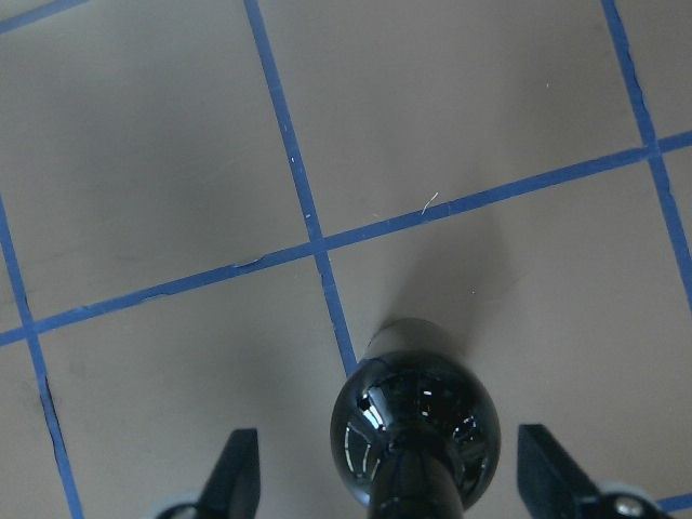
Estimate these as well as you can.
Operator: Need the farther of the spot at (356, 438) and the spot at (524, 173) from the camera.
(A) the spot at (524, 173) (B) the spot at (356, 438)
Robot: (A) the spot at (524, 173)
Operator: Depth reading at the spot at (189, 333)?
(A) 71 cm (B) 38 cm
Robot: (B) 38 cm
Operator: What's the depth of the spot at (563, 307) in this frame?
(A) 72 cm (B) 35 cm
Robot: (B) 35 cm
Operator: Along the viewing direction, how far away is the spot at (110, 391)?
(A) 39 cm (B) 26 cm (C) 89 cm (D) 59 cm
Robot: (A) 39 cm
